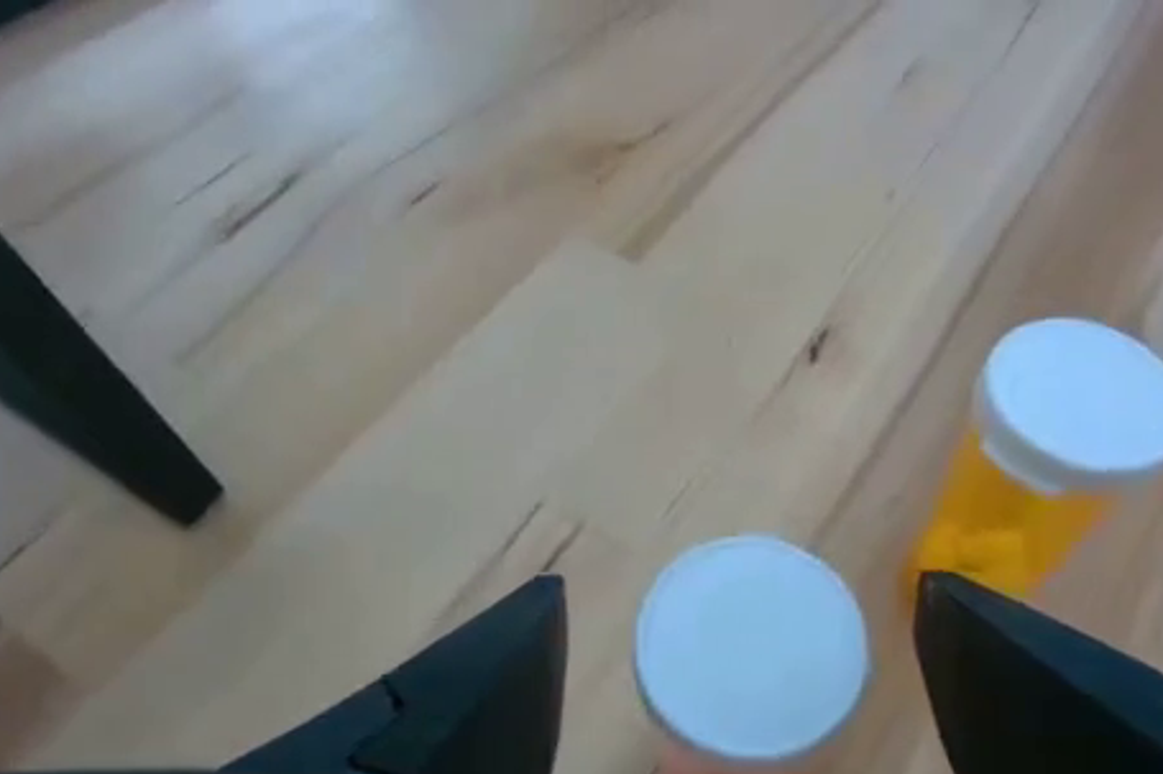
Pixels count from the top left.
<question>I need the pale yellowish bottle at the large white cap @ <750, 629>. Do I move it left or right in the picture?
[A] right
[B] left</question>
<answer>[B]</answer>
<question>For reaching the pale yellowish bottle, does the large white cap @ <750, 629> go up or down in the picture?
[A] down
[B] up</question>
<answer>[B]</answer>
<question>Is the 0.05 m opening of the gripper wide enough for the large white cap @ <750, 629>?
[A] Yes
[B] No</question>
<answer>[A]</answer>
